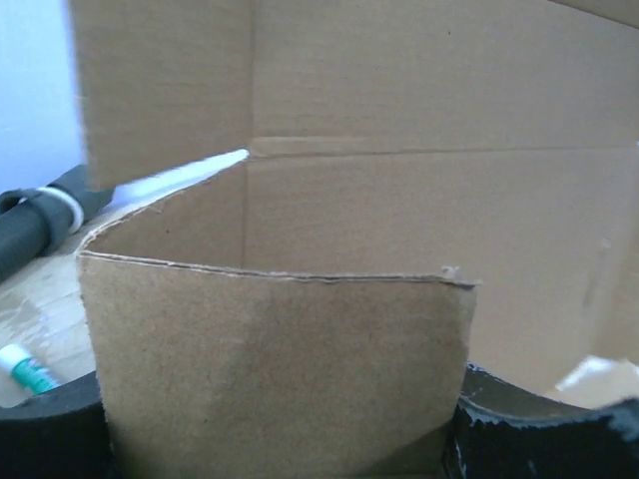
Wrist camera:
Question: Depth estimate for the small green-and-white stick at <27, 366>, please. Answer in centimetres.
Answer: It's roughly 31.7 centimetres from the lens.

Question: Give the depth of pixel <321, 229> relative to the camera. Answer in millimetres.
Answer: Roughly 142 millimetres from the viewpoint.

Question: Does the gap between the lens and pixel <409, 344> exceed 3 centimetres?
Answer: Yes.

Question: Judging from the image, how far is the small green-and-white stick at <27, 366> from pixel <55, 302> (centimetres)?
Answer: They're about 8.5 centimetres apart.

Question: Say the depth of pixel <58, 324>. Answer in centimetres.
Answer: About 37.1 centimetres.

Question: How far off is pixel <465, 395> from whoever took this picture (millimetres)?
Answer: Roughly 75 millimetres from the viewpoint.

